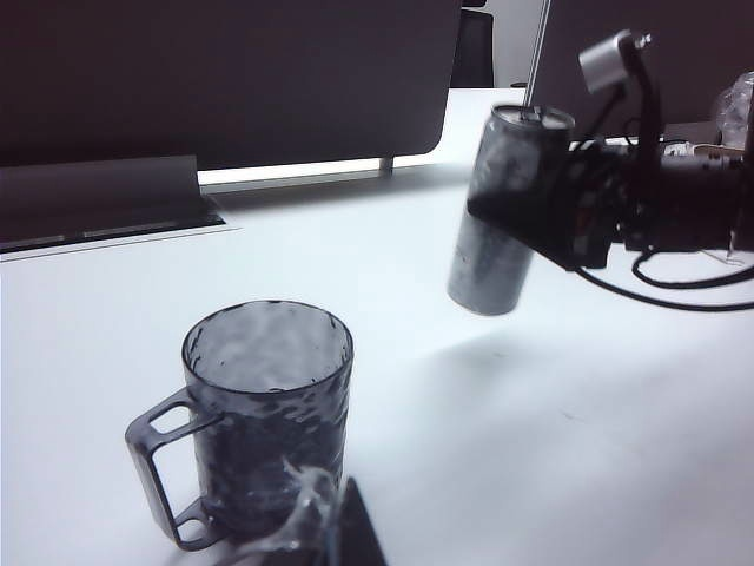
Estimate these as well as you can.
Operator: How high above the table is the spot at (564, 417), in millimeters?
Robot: The spot at (564, 417) is 0 millimeters above the table.
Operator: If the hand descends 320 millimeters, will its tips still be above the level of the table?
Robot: no
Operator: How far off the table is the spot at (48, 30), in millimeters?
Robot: Measured up from the table, the spot at (48, 30) is at 182 millimeters.
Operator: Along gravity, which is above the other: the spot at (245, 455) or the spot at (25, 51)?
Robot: The one that's higher is the spot at (25, 51).
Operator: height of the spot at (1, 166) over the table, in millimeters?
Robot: Relative to the table, the height of the spot at (1, 166) is 51 millimeters.
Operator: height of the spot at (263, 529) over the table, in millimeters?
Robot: The spot at (263, 529) is 17 millimeters above the table.
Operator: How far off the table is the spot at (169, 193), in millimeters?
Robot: Relative to the table, the height of the spot at (169, 193) is 15 millimeters.
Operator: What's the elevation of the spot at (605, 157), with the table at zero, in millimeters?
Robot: The spot at (605, 157) is 169 millimeters above the table.
